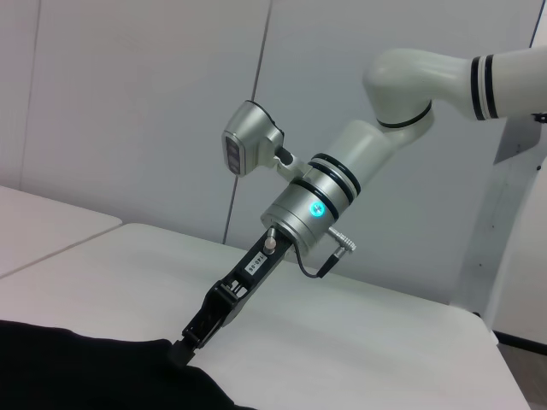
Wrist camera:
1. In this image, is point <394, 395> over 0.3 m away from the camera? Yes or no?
Yes
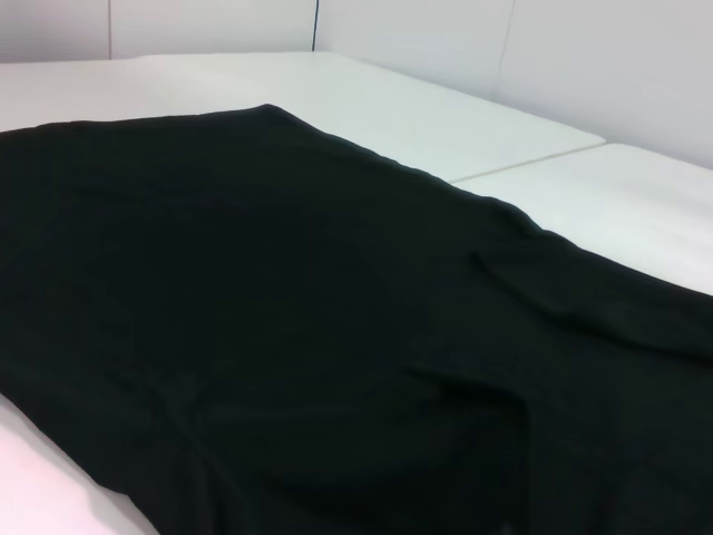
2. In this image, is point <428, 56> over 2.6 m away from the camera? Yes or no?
No
